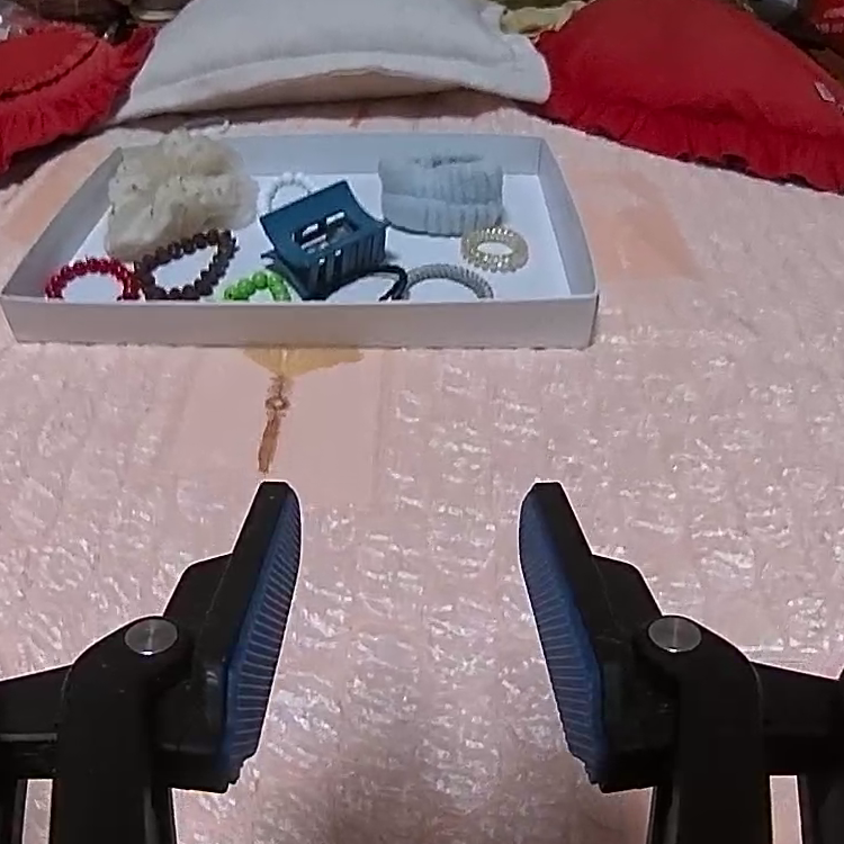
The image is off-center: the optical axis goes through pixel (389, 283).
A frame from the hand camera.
With the camera at the origin and axes x forward, y right, z up, what are the coordinates of the grey scrunchie in cm?
Answer:
(42.5, 2.9, 8.4)
